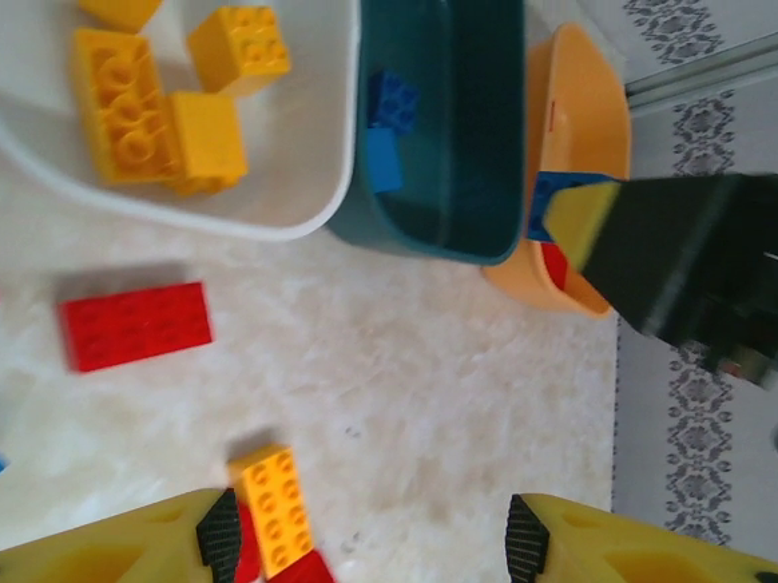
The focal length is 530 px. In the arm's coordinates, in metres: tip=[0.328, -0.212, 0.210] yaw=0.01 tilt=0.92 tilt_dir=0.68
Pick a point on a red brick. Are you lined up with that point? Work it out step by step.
Red brick: pixel (135, 324)
Where the gripper would land, going straight down: (55, 421)
Offset right in the picture: about 0.025 m
Offset up in the picture: about 0.043 m
Picture right, in the arm's axes = (cos(yaw), sin(yaw)) = (cos(0.01), sin(0.01)) = (1.000, 0.010)
Picture up, in the arm's axes = (-sin(yaw), cos(yaw)) = (-0.010, 1.000)
Move = offset right * picture right + offset up * picture up = 0.025 * (1.000, 0.010) + 0.043 * (-0.010, 1.000) = (0.025, 0.043) m
Target = tip + move = (0.328, -0.212) + (0.025, 0.043) = (0.353, -0.169) m
Distance to move = sqrt(0.025^2 + 0.043^2) = 0.050 m
Lined up (within 0.02 m)? 0.050 >= 0.02, so no
